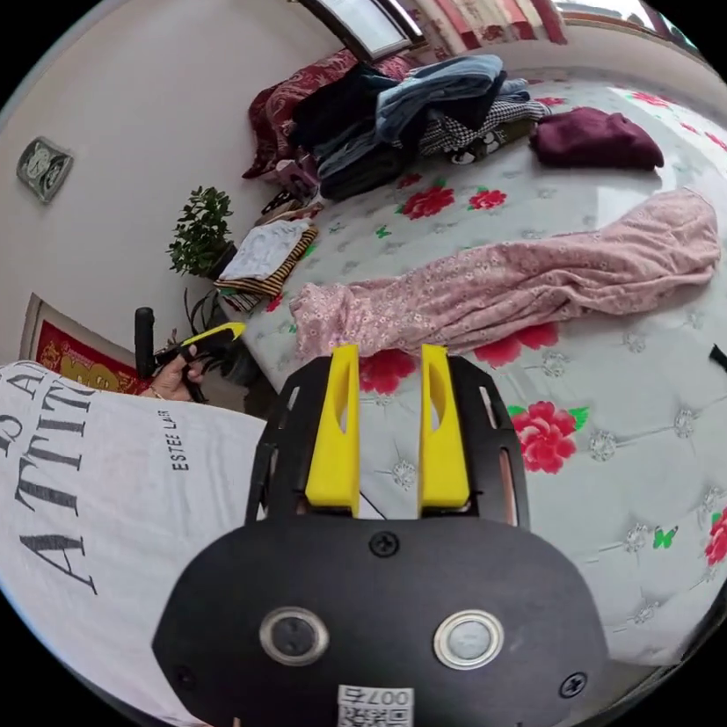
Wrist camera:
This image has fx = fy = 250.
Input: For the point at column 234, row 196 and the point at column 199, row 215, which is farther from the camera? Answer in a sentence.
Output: It would be the point at column 234, row 196.
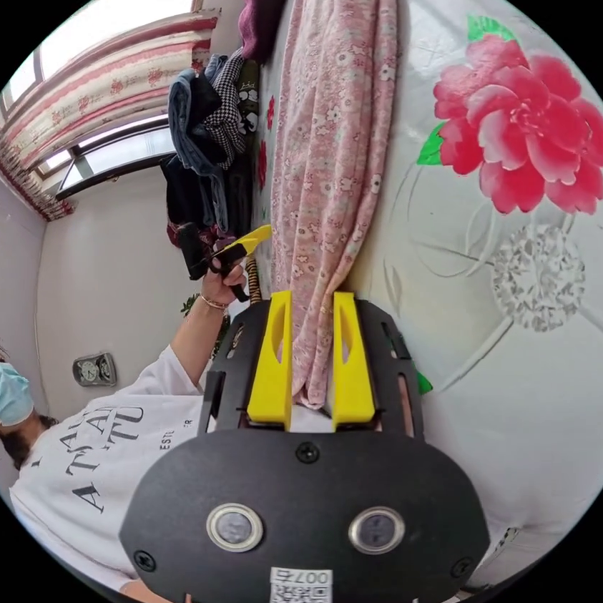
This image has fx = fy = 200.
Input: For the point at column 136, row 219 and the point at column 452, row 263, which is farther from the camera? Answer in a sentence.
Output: It would be the point at column 136, row 219.
